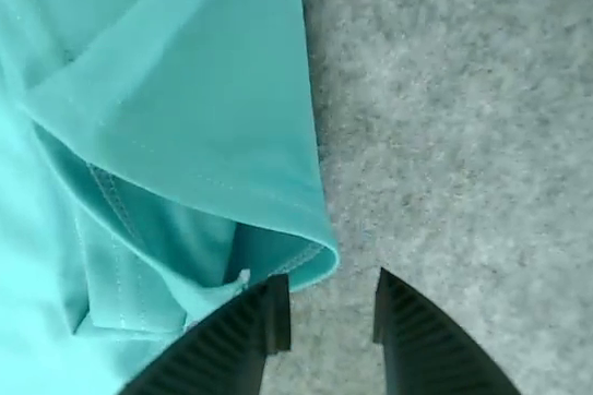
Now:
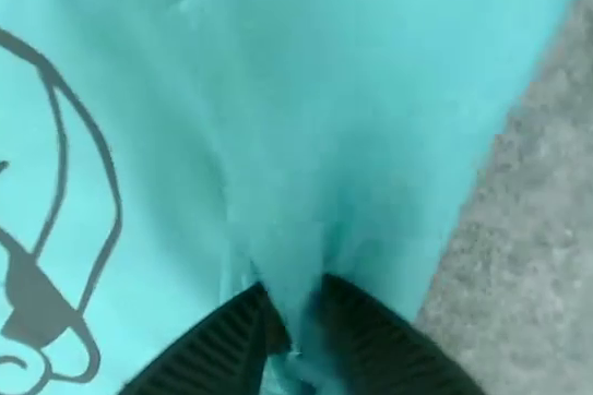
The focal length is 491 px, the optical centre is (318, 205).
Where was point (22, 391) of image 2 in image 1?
out of view
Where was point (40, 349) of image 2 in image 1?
out of view
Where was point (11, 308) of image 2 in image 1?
out of view
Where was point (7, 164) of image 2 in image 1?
out of view
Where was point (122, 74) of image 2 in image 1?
out of view
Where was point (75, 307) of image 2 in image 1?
out of view
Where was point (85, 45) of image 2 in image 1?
out of view
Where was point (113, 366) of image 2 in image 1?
out of view
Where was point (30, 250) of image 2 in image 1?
out of view
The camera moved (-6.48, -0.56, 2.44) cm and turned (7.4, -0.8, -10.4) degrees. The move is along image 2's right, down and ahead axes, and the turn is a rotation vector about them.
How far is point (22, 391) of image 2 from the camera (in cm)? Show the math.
Match in image 1: out of view, so can't triangulate
Depth ~ 16.3 cm
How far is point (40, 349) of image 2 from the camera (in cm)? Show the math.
Match in image 1: out of view, so can't triangulate
Depth ~ 16.0 cm
